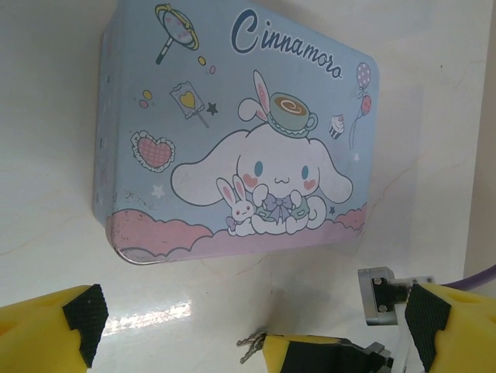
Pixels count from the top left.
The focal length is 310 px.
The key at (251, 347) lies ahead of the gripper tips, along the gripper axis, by 11 cm.
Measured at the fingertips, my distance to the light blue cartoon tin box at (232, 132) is 9 cm.
